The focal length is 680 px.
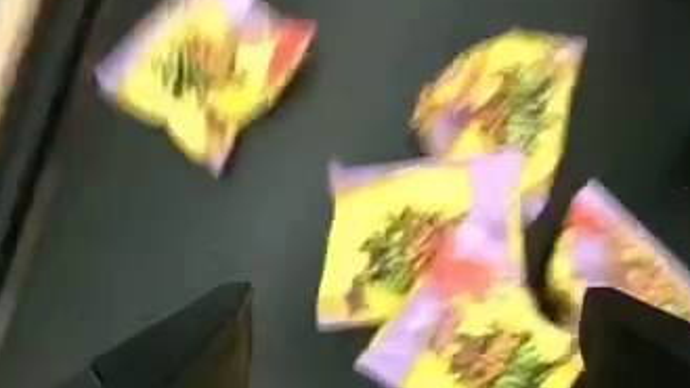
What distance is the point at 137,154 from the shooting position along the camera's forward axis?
279mm

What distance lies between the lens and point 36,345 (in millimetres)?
270

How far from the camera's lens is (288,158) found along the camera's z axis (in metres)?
0.281

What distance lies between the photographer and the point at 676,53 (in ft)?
0.956

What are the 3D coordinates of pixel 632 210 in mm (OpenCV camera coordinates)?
(121, 7, 282)

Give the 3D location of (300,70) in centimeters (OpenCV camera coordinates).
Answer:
(-1.8, -5.2, 28.5)

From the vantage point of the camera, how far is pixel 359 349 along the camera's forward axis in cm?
27.3

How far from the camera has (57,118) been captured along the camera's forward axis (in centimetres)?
27.6

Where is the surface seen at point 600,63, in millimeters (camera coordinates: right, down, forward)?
(110, -56, 290)

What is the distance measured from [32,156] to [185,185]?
0.197 ft

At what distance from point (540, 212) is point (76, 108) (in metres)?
0.195

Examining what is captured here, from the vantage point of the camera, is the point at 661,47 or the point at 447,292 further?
the point at 661,47

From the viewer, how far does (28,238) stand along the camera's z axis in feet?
0.900

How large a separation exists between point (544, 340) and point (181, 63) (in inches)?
6.77

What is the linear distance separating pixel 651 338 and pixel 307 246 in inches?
7.90

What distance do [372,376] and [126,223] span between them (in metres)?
0.117

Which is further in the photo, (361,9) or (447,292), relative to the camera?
(361,9)

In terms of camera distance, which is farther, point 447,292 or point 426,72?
point 426,72

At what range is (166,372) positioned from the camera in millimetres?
72

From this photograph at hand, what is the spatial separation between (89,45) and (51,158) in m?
0.049

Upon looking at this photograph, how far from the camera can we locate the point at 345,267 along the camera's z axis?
10.36 inches
